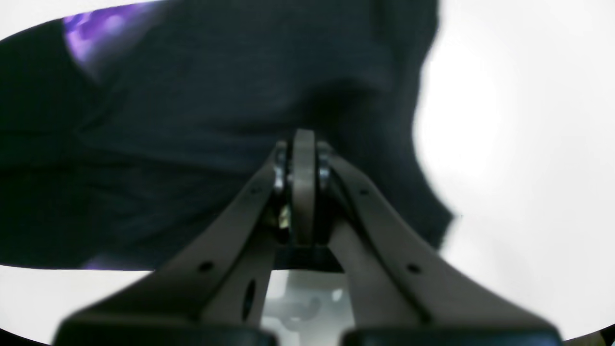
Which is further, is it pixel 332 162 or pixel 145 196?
pixel 145 196

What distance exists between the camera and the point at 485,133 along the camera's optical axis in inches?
7.50

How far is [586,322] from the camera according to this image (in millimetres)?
192

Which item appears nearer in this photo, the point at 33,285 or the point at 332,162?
the point at 332,162

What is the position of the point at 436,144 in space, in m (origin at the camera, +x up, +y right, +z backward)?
(0.021, 0.093, -0.191)

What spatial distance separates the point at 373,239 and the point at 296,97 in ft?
0.451

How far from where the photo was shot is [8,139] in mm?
185

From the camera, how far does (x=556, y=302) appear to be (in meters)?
0.193

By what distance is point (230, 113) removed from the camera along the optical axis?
18.3 cm

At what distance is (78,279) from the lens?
7.57 inches

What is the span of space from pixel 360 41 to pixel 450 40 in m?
0.068

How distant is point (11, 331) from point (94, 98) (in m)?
0.210

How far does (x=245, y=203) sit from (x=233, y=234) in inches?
0.57

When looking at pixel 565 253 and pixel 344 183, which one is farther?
pixel 565 253

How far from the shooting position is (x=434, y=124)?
191 millimetres

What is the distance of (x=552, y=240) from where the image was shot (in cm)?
19.1

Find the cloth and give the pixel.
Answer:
(216, 96)

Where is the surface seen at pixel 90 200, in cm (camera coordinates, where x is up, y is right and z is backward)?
(-1.9, -15.4, -18.5)
